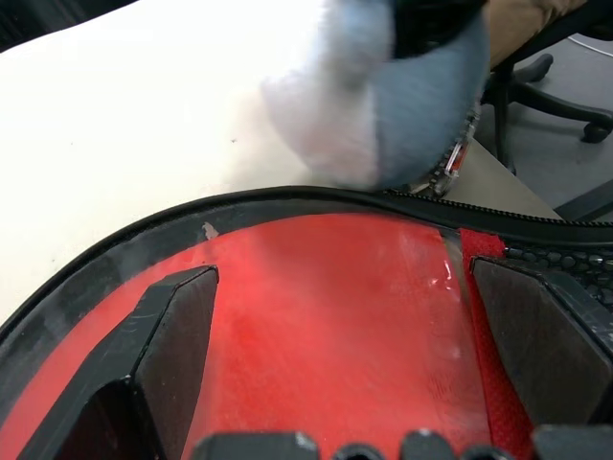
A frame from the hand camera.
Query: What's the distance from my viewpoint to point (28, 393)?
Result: 11.3 cm
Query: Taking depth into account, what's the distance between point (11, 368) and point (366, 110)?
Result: 13.6 cm
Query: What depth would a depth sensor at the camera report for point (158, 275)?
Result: 12.8 cm
